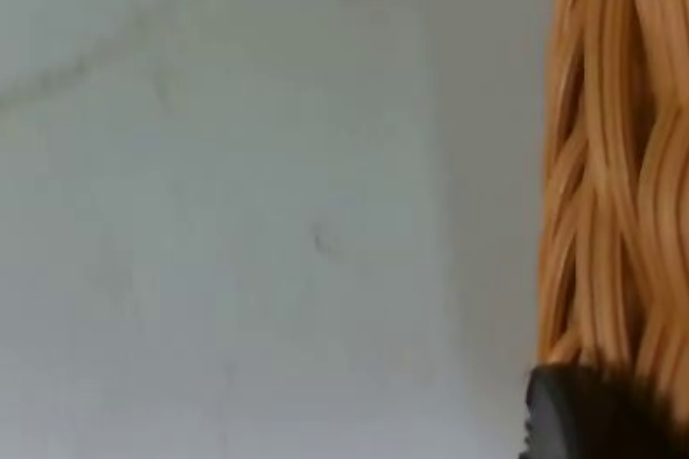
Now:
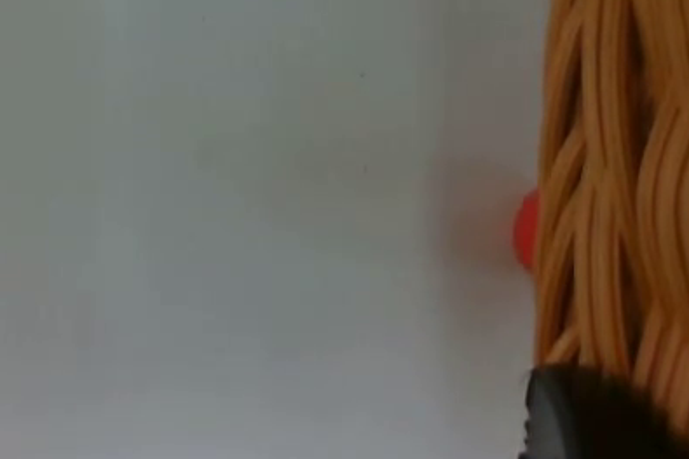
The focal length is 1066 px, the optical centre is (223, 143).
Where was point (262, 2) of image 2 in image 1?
out of view
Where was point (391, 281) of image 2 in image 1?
out of view
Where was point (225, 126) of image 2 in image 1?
out of view
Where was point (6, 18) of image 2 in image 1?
out of view
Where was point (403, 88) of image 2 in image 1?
out of view
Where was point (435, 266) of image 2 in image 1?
out of view
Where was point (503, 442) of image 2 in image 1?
out of view
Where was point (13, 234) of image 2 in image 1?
out of view
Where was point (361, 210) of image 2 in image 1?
out of view
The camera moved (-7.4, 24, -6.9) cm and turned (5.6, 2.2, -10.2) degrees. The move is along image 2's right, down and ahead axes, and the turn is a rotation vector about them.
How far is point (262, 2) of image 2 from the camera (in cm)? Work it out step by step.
Match in image 1: out of view, so can't triangulate
Depth by eye ~ 28.2 cm
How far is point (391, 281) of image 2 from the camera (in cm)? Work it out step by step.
Match in image 1: out of view, so can't triangulate
Depth by eye ~ 29.2 cm
